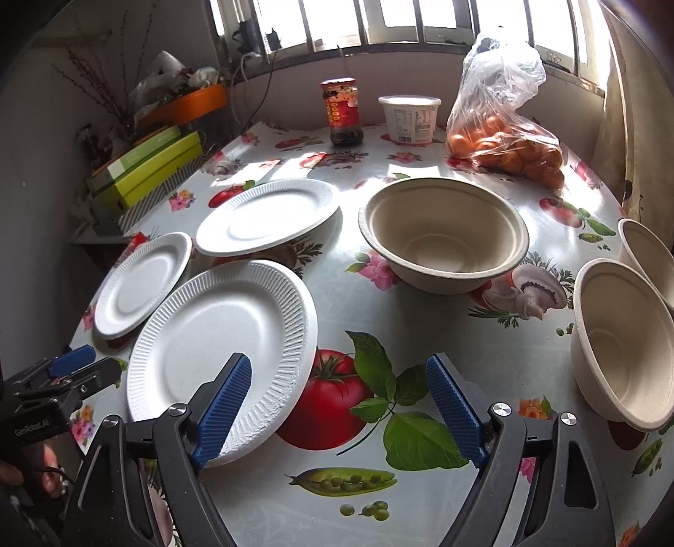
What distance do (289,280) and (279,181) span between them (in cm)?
21.4

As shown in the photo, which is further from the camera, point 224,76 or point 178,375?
point 224,76

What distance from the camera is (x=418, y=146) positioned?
40.8 cm

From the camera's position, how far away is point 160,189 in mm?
471

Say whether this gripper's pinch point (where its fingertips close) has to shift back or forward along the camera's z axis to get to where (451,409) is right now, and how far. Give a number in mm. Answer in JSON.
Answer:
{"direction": "back", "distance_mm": 48}

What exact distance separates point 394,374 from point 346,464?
0.062 m

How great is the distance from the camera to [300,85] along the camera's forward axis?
1.739 feet

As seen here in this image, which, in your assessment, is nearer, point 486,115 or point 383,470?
point 383,470

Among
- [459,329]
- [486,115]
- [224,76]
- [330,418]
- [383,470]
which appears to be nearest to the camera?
[383,470]

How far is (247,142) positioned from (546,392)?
0.674 metres

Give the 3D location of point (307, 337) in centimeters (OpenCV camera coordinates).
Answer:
(-1.7, 3.0, 15.1)

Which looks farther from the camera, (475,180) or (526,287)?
(475,180)

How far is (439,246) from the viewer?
0.215 metres

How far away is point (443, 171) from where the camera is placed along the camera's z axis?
32.2 cm

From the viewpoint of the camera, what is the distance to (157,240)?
313mm

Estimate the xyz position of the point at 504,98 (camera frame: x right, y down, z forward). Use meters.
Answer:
(0.256, -0.287, 0.252)

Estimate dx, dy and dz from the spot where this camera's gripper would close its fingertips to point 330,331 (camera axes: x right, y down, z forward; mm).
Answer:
(-5, -5, 51)

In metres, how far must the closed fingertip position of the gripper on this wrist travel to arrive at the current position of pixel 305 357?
0.023

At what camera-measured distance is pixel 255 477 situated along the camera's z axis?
4.58 inches

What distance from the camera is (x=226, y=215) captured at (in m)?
0.309

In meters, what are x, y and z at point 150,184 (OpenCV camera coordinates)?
(-0.422, -0.232, 0.445)

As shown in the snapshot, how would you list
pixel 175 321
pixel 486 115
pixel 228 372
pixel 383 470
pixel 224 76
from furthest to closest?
pixel 224 76, pixel 486 115, pixel 175 321, pixel 383 470, pixel 228 372

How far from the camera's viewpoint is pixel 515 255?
0.139 meters

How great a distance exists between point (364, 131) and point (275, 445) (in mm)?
599

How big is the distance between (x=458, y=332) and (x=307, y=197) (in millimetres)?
236

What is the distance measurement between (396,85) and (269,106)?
1.155ft

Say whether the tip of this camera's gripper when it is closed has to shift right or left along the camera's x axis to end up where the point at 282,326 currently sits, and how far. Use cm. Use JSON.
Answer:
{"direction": "left", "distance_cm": 3.8}
